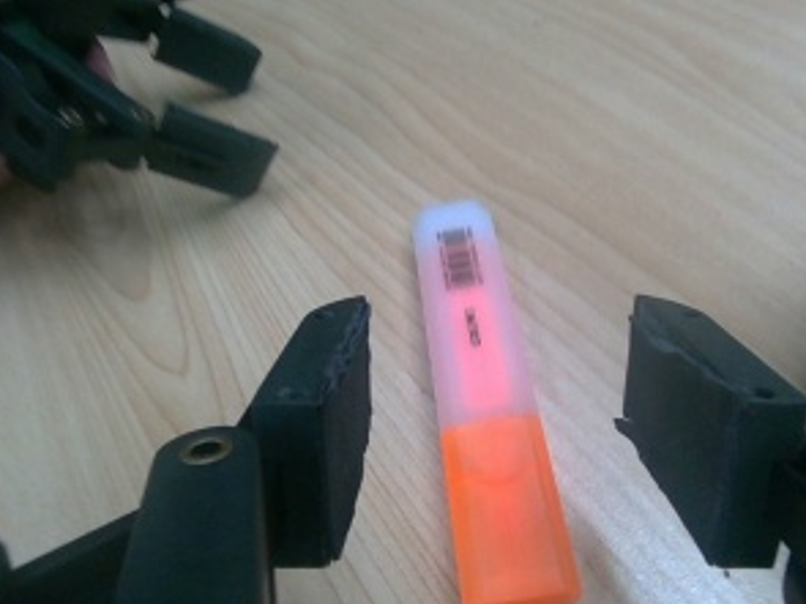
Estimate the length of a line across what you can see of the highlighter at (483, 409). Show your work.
Actual size ≈ 2.3 cm
Edges: (437, 417), (534, 401)
Size in the image = √((534 - 437)² + (417 - 401)²) = 98 px
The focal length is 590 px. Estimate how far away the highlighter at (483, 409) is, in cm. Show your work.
Depth = focal length · actual size / size in the image = 590 · 2.3 / 98 = 13.8 cm
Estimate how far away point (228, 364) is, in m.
0.176
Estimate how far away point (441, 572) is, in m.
0.133
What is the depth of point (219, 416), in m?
0.165
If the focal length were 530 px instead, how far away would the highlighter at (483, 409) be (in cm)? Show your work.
Depth = focal length · actual size / size in the image = 530 · 2.3 / 98 = 12.4 cm
